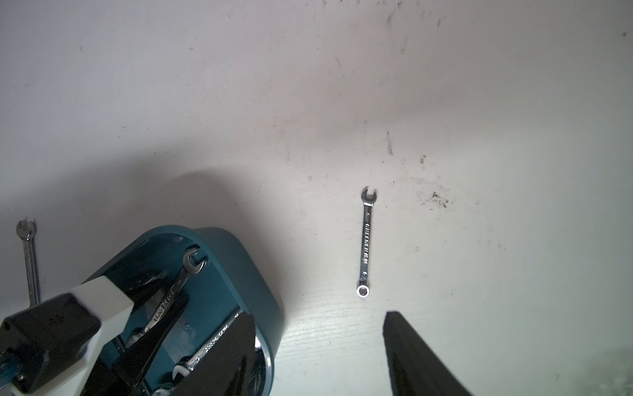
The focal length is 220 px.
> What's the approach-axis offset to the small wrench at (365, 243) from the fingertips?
About 4.5 inches
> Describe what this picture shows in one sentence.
A small metal wrench lies on a scuffed white surface near a blue bin holding more wrenches, with another wrench at the left and dark gripper fingers at the bottom.
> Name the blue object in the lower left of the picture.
A plastic bin
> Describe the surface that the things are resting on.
It is a plain whitish surface with some dark scuff marks.
